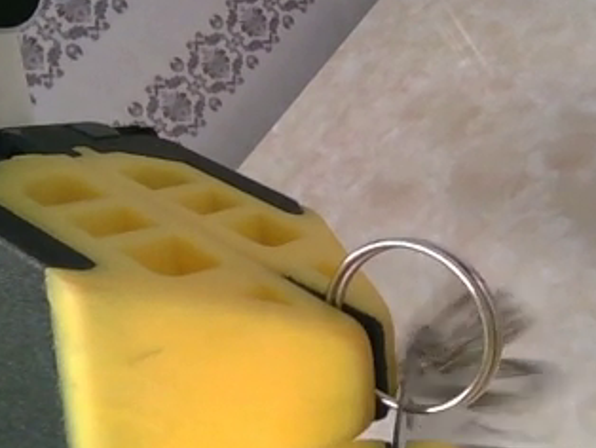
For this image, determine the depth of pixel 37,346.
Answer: ~94 mm
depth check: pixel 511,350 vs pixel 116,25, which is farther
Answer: Pixel 116,25
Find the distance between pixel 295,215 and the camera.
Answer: ~124 mm
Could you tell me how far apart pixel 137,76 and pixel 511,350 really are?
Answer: ~467 mm
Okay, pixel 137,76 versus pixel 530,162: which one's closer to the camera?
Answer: Pixel 530,162
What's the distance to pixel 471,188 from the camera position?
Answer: ~514 mm
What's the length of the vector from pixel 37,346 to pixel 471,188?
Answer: ~449 mm
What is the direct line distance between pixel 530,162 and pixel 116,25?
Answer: ~414 mm
